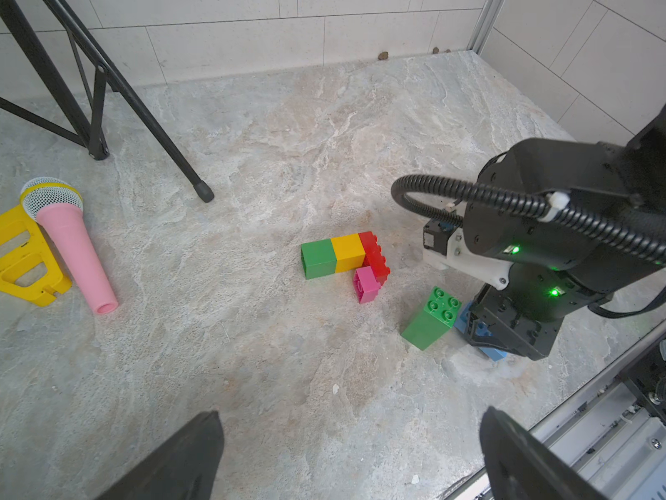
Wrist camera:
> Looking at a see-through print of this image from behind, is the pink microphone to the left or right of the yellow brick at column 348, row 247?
right
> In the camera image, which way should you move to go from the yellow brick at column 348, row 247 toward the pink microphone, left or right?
left
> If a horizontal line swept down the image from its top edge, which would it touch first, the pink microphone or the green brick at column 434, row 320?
the pink microphone
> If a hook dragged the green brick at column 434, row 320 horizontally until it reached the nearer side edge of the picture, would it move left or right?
right
